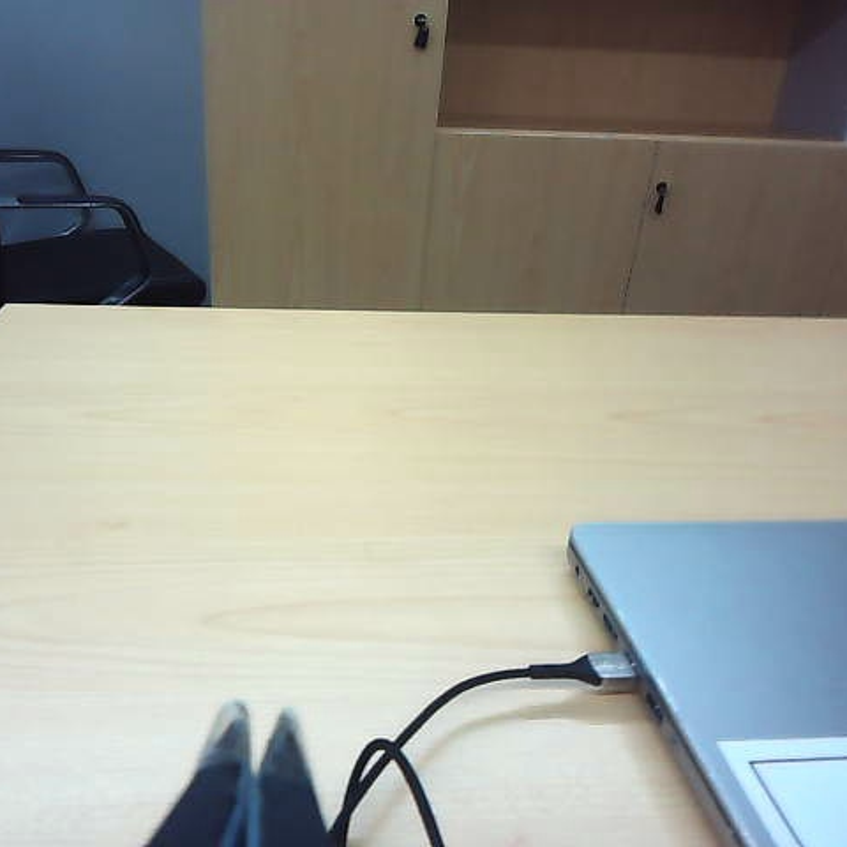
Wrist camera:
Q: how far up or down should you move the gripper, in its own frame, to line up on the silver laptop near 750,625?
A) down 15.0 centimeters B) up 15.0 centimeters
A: A
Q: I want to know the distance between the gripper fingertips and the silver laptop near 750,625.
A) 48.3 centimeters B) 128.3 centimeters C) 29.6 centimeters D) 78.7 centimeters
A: C
